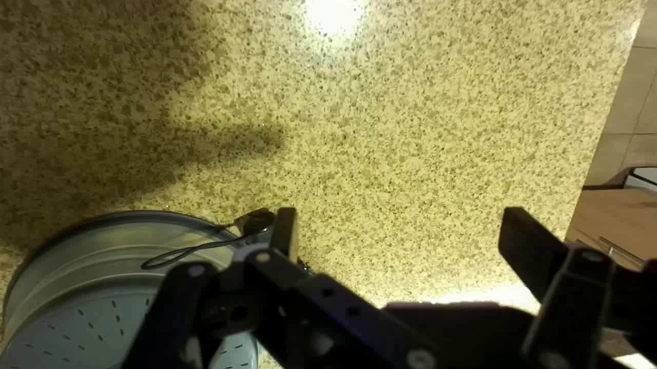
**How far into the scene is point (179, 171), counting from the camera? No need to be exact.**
35 centimeters

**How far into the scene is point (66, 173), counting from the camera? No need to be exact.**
33 centimeters

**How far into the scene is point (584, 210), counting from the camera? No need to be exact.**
163 centimeters

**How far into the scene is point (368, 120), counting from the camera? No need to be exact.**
38 centimeters

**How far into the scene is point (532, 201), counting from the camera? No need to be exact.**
48 centimeters

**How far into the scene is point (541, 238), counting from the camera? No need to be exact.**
13 centimeters

